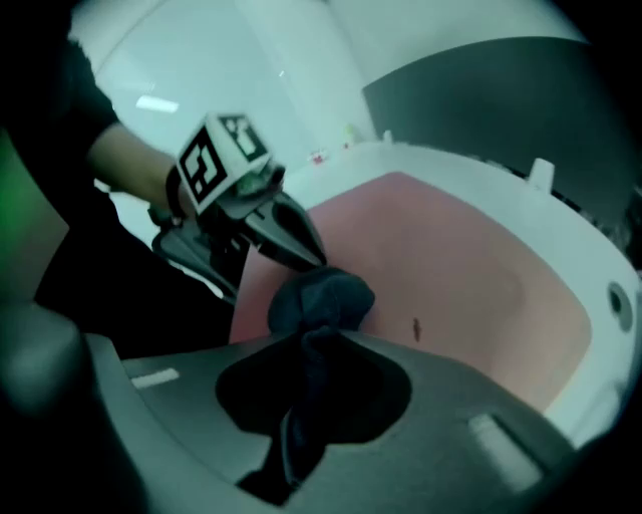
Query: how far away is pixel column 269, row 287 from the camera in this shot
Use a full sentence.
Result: Along the camera's viewing axis, pixel column 269, row 287 is 216 millimetres out.
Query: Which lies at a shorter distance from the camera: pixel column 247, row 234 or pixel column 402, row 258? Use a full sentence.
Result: Out of pixel column 247, row 234 and pixel column 402, row 258, closest to the camera is pixel column 247, row 234.
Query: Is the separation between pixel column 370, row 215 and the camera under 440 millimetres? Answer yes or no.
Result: yes
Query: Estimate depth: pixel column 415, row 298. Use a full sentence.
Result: In this image, the depth of pixel column 415, row 298 is roughly 130 millimetres.
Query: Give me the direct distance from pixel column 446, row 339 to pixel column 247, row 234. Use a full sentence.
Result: The Euclidean distance from pixel column 446, row 339 to pixel column 247, row 234 measures 202 millimetres.
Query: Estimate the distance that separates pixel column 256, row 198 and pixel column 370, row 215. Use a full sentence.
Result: The segment joining pixel column 256, row 198 and pixel column 370, row 215 has a length of 178 millimetres.
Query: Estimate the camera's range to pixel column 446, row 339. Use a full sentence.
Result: The estimated depth of pixel column 446, row 339 from the camera is 96 millimetres.
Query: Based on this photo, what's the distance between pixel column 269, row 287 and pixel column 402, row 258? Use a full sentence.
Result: distance from pixel column 269, row 287 to pixel column 402, row 258 is roughly 185 millimetres
